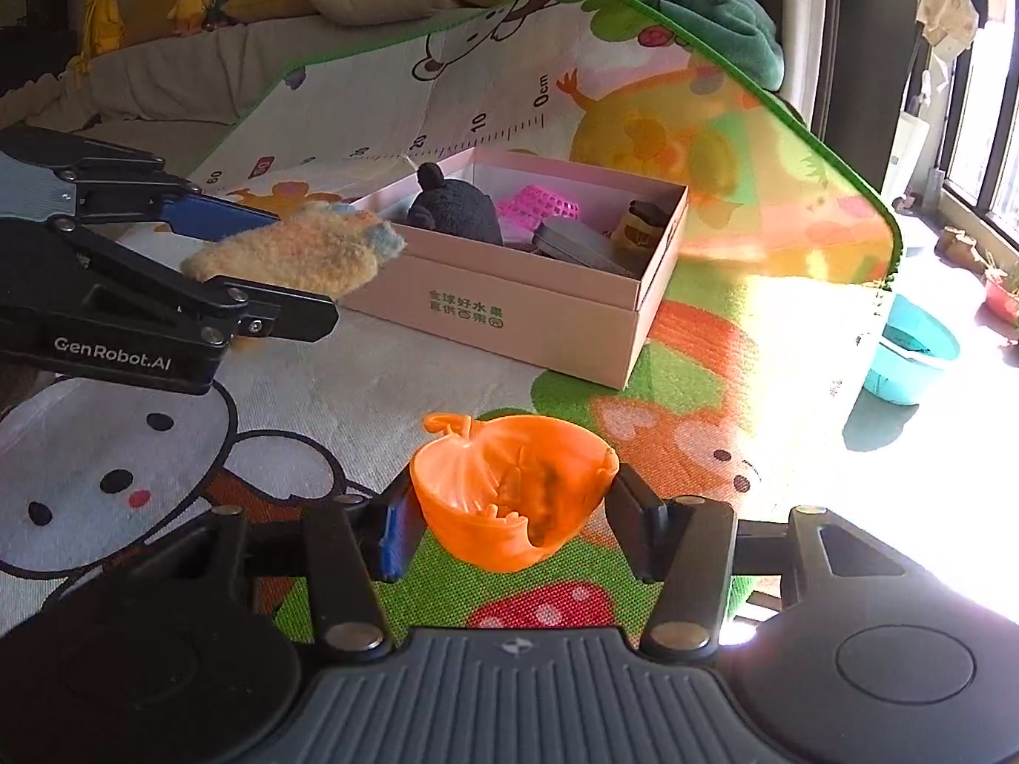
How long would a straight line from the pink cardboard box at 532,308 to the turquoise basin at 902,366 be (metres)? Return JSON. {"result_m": 1.163}
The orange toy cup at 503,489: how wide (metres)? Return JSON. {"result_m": 0.042}
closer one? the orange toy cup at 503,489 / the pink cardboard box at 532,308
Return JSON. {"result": "orange toy cup"}
